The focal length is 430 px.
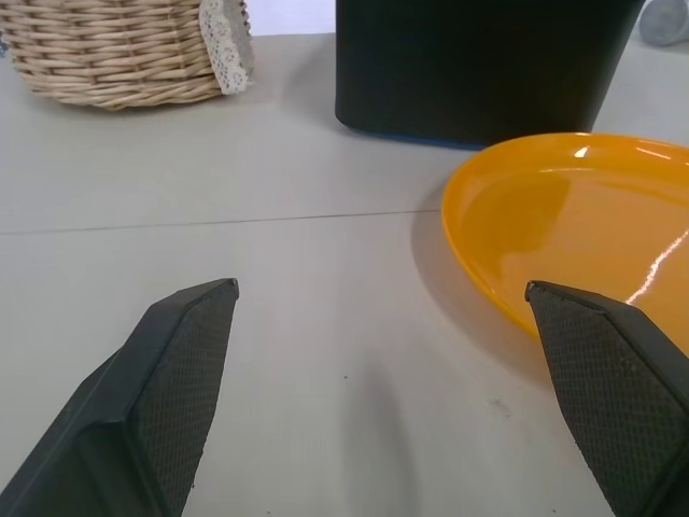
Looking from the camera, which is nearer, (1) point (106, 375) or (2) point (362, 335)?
(1) point (106, 375)

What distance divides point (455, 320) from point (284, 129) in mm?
220

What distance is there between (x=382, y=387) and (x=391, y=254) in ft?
0.260

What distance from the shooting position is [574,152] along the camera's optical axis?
0.277 metres

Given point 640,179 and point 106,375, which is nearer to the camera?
point 106,375

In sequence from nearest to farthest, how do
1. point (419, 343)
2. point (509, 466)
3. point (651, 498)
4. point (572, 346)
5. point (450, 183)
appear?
1. point (651, 498)
2. point (572, 346)
3. point (509, 466)
4. point (419, 343)
5. point (450, 183)

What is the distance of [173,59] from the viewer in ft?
1.166

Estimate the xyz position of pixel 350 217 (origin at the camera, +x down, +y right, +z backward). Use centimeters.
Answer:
(-2.5, 0.3, -24.5)

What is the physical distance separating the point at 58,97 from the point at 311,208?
28.3 centimetres

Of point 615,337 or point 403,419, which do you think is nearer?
point 615,337

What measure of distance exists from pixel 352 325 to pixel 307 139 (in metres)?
0.189

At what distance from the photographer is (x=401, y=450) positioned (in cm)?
14.0

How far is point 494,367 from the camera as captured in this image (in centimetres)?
16.5

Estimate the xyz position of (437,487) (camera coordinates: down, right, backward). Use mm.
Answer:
(70, 29, -130)

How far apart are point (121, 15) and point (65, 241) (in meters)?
0.216

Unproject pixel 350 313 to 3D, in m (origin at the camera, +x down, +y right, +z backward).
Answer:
(0.024, 0.003, -0.187)

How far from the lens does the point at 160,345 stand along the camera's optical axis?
6.7 centimetres

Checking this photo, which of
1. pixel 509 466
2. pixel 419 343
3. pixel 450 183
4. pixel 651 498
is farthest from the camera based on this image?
pixel 450 183

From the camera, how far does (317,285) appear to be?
0.202m

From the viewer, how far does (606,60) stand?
0.269 metres

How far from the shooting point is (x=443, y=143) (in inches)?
12.57

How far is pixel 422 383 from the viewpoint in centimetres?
15.9

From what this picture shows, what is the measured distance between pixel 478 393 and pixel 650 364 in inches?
3.86
